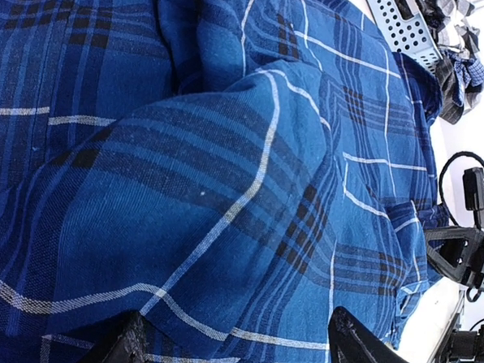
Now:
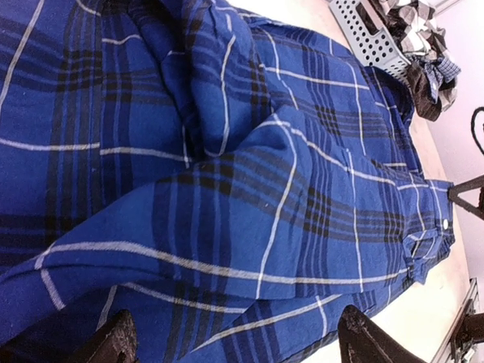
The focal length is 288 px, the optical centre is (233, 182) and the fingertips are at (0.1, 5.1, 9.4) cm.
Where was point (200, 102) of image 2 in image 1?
[208, 56]
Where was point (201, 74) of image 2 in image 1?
[216, 14]
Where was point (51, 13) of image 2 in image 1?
out of view
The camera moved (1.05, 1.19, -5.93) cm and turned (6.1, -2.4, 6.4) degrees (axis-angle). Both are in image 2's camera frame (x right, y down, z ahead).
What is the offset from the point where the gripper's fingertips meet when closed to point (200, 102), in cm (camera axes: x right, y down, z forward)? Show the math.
Match in image 1: (208, 56)
Lens distortion: small
Corrected for the turn = (208, 56) rotated by (-6.1, 2.4, -6.4) degrees = (209, 94)
Shift in x = 209 − 200 = 9 px, too small to triangulate
Estimated depth ≈ 17.2 cm
Right of the camera = (x − centre x) × depth ÷ focal length = (200 − 233) × 17.2 ÷ 288 = -2.0 cm
Down from the camera = (y − centre y) × depth ÷ focal length = (102 − 182) × 17.2 ÷ 288 = -4.8 cm
From the fingertips = (right, down, depth) − fingertips = (-2.0, -4.8, 17.2) − (0.1, 5.1, 9.4) = (-2.1, -9.9, 7.8) cm
Between the fingers? no
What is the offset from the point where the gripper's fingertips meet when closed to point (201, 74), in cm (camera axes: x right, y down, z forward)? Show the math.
Match in image 1: (216, 14)
Lens distortion: too large to triangulate
Estimated depth ≈ 16.6 cm
Right of the camera ≈ -1.9 cm
Down from the camera ≈ -6.6 cm
From the fingertips = (right, down, depth) − fingertips = (-1.9, -6.6, 16.6) − (0.1, 5.1, 9.4) = (-2.0, -11.7, 7.2) cm
Between the fingers? no
